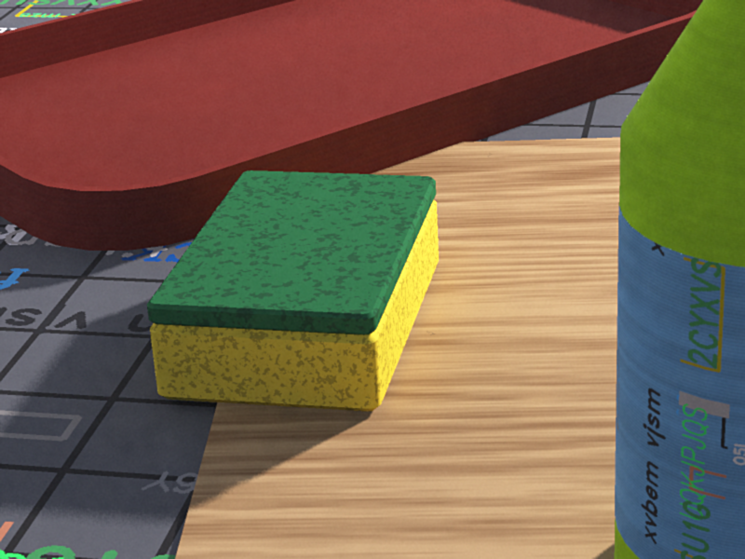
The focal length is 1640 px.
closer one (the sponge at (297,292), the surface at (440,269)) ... the sponge at (297,292)
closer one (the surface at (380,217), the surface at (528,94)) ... the surface at (380,217)
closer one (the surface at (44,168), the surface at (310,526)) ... the surface at (310,526)
